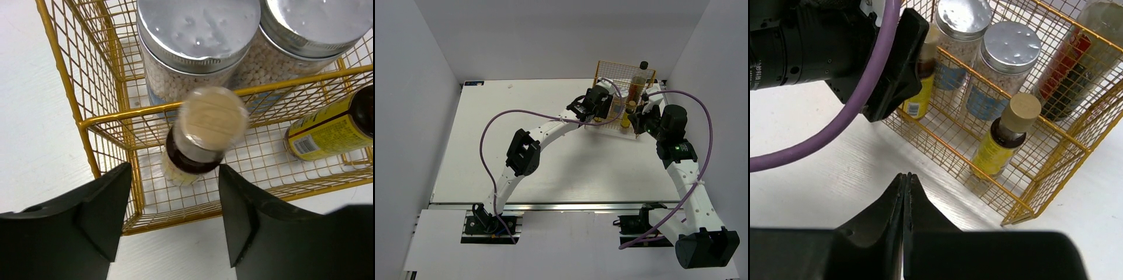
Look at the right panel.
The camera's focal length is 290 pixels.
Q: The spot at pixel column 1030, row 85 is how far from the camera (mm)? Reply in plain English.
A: Along the camera's viewing axis, the spot at pixel column 1030, row 85 is 483 mm out.
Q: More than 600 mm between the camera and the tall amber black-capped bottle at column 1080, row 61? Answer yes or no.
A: No.
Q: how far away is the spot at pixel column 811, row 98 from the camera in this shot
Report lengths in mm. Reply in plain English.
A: The spot at pixel column 811, row 98 appears at a camera distance of 452 mm.
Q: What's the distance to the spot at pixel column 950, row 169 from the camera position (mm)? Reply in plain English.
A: The spot at pixel column 950, row 169 appears at a camera distance of 418 mm.
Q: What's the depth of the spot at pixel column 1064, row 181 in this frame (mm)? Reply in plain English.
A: The z-distance from the camera to the spot at pixel column 1064, row 181 is 284 mm.
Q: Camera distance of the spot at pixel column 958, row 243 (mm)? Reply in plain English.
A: As far as I can tell, the spot at pixel column 958, row 243 is 33 mm from the camera.
